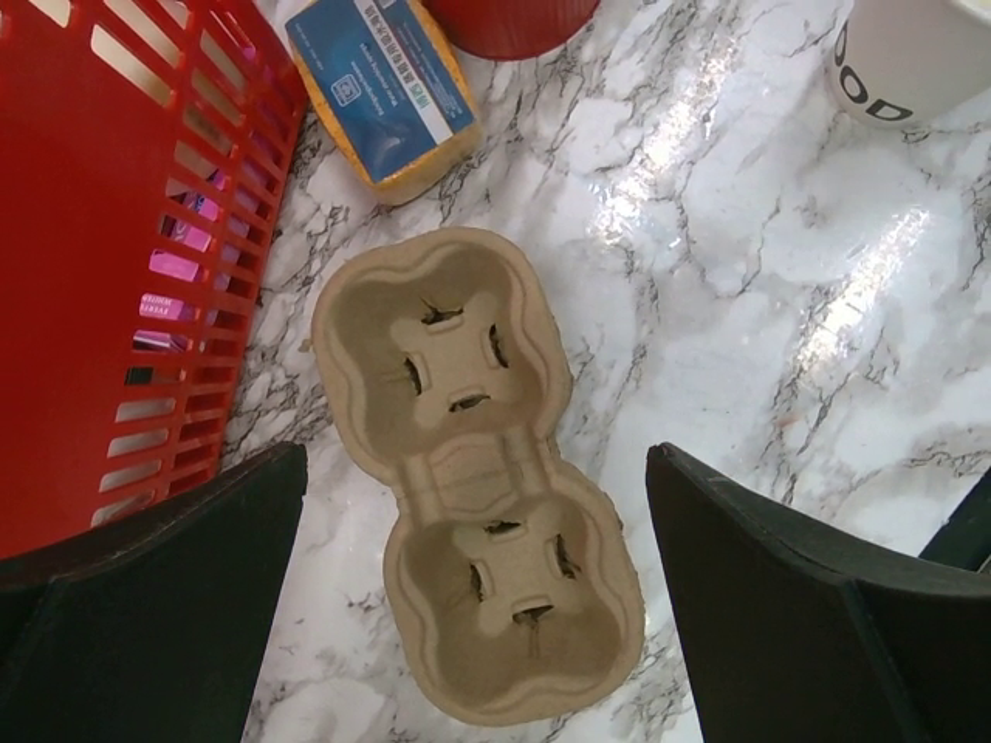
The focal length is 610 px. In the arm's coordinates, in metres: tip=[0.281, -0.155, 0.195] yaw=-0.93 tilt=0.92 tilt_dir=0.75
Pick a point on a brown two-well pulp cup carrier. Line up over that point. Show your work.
Brown two-well pulp cup carrier: at (473, 480)
Going straight down, the gripper lands at: (524, 433)
Error right in the picture ≈ -0.021 m
Error up in the picture ≈ -0.020 m
Picture right, in the arm's axes = (cos(yaw), sin(yaw)) = (cos(-0.93), sin(-0.93)) = (0.598, -0.802)
Picture up, in the arm's axes = (-sin(yaw), cos(yaw)) = (0.802, 0.598)
Move = error right × picture right + error up × picture up = -0.021 × (0.598, -0.802) + (-0.020) × (0.802, 0.598) = (-0.029, 0.005) m
Goal = tip + move = (0.281, -0.155) + (-0.029, 0.005) = (0.252, -0.150) m
Distance to move = √((-0.029)² + 0.005²) = 0.029 m
Lined up to begin with (within 0.02 m)? 0.029 ≥ 0.02, so no
